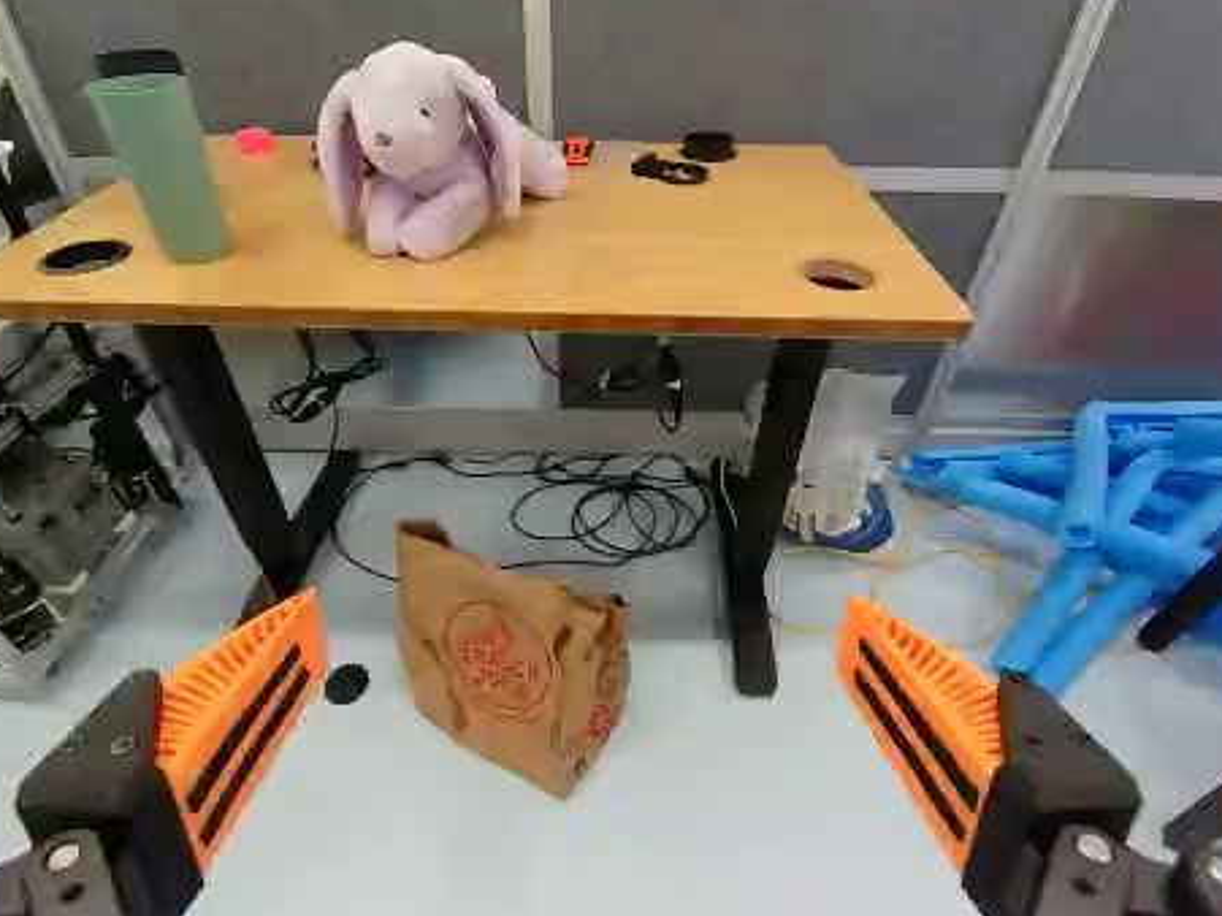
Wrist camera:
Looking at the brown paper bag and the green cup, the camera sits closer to the green cup.
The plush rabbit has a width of 20 centimetres.
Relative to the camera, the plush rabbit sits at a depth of 62 centimetres.
